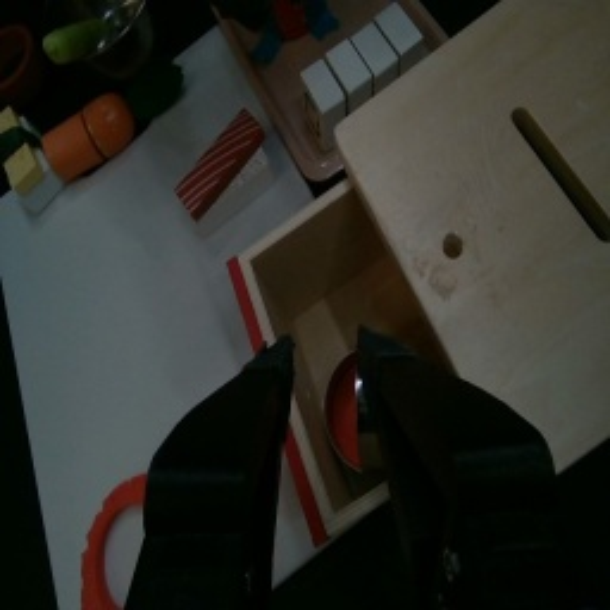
Q: What width must the gripper clear to close on the red striped block? No need to be exact. Don't use digits.
A: twenty-eight millimetres
Q: How far is the red striped block seen at column 244, row 134 from the box seen at column 327, row 272? No need to be exact. Don't use digits.
A: one hundred twenty millimetres
Q: I'd like the distance from the camera to the red striped block. No need to be exact. Don't use digits.
A: three hundred four millimetres
